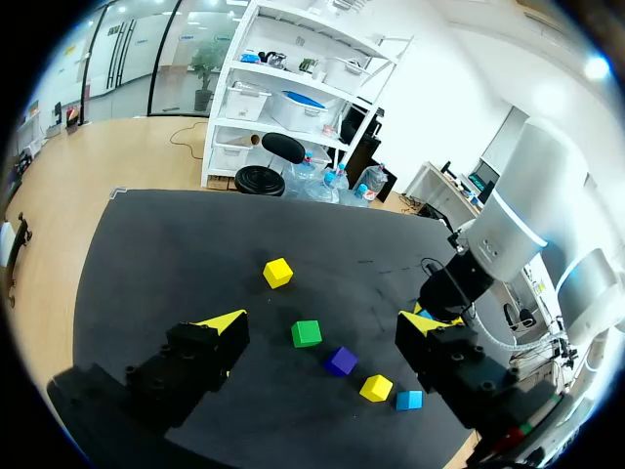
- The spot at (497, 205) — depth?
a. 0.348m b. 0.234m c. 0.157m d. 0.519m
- c. 0.157m
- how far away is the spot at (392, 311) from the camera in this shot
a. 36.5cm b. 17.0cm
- a. 36.5cm
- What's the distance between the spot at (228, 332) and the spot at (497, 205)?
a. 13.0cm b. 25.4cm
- b. 25.4cm
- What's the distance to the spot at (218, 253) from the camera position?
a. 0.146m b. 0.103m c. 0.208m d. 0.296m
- d. 0.296m
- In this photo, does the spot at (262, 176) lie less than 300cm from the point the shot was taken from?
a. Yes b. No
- a. Yes
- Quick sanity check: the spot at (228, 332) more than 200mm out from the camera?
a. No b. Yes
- a. No
